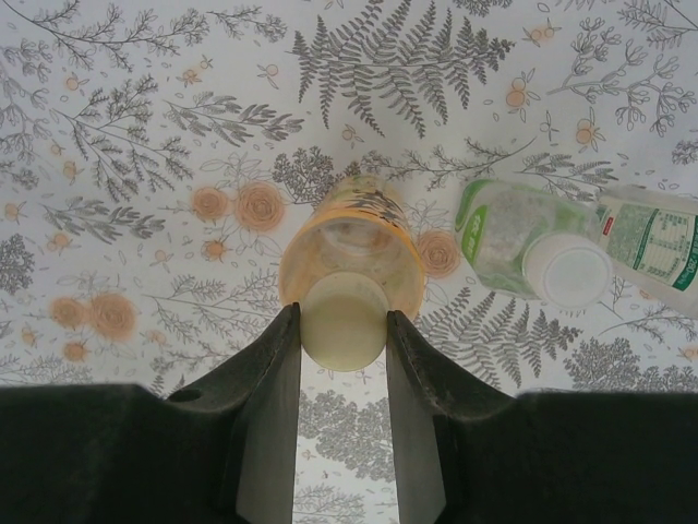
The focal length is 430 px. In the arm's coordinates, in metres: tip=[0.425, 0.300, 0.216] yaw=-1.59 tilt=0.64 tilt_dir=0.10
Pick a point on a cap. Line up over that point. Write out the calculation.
Cap: at (344, 324)
Where the gripper would land: (346, 315)
Gap right in the image ~ 0.001 m
Gap up in the image ~ 0.001 m
Image right, in the arm's axes = (cos(yaw), sin(yaw)) = (cos(-1.59), sin(-1.59)) = (-0.019, -1.000)
Image up, in the arm's axes = (-sin(yaw), cos(yaw)) = (1.000, -0.019)
Move = gap right * image right + gap up * image up = 0.001 * (-0.019, -1.000) + 0.001 * (1.000, -0.019) = (0.001, -0.001) m
Goal = tip + move = (0.425, 0.300) + (0.001, -0.001) = (0.426, 0.299) m
Length of the move = sqrt(0.001**2 + (-0.001)**2) = 0.001 m
Lined up to begin with (within 0.02 m)? 0.001 < 0.02, so yes
